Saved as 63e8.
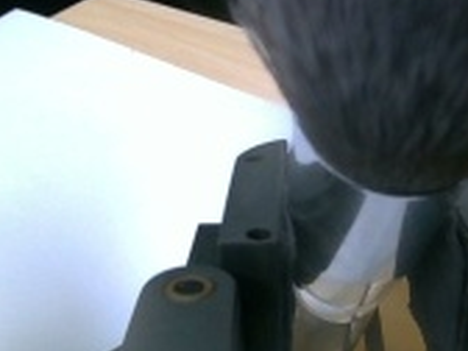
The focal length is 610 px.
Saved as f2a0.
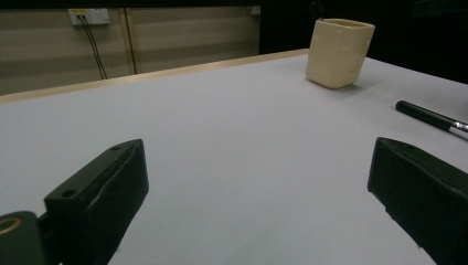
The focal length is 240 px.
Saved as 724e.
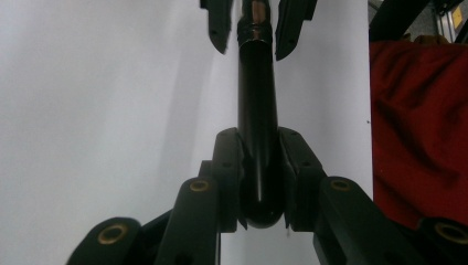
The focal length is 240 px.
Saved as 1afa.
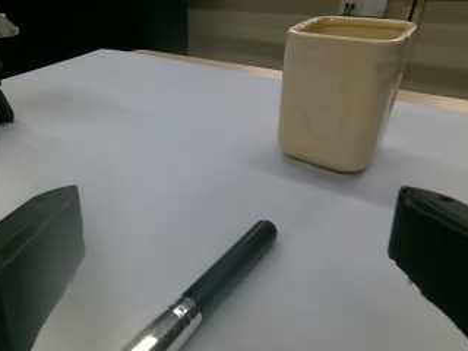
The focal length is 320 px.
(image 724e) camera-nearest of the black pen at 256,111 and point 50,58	the black pen at 256,111
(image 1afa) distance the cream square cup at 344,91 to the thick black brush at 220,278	15.9 cm
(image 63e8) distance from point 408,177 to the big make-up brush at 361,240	1.7 cm
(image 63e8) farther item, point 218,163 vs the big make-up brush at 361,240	point 218,163
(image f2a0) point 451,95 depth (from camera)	44.4 cm
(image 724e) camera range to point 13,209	13.7 cm
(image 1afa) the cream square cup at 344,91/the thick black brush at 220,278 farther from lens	the cream square cup
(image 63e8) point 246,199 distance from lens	9.2 cm
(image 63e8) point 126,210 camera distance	35.8 cm
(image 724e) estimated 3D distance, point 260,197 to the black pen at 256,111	3.1 cm
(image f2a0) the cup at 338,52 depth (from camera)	40.3 cm
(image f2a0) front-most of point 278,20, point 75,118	point 75,118
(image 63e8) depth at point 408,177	6.6 cm
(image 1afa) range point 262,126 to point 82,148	19.2 cm
